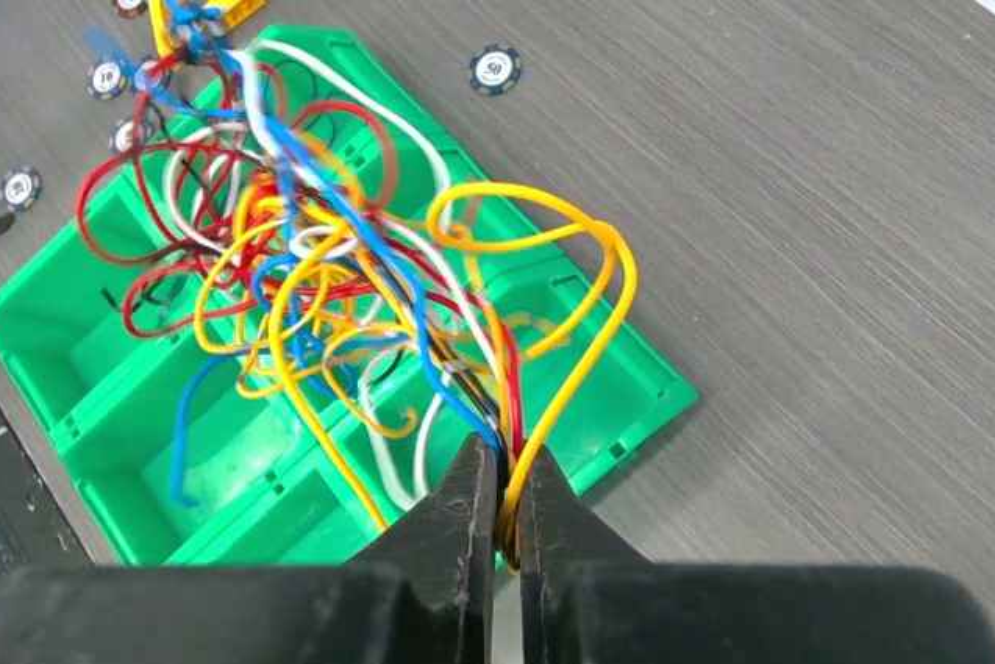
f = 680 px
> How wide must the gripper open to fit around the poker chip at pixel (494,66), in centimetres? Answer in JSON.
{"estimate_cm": 4.0}
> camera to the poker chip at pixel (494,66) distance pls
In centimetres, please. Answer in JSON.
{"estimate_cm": 49.2}
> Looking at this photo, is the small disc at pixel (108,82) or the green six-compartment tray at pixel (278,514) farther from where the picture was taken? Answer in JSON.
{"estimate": "small disc"}
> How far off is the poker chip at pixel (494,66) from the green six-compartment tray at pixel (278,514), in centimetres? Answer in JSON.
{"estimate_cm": 34.5}
